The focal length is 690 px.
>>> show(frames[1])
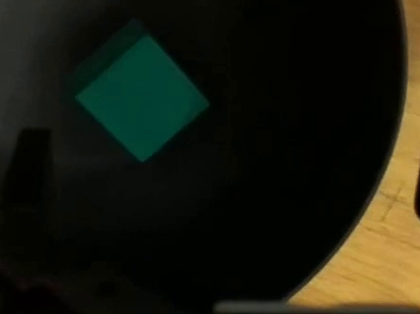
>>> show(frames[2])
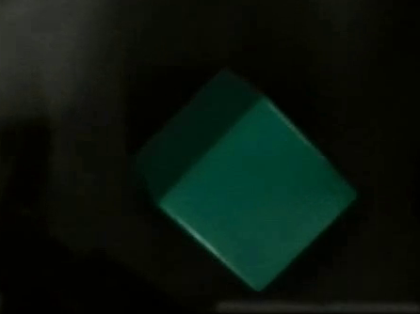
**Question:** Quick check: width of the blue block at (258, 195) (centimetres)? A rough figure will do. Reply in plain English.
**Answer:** Around 4 cm across.

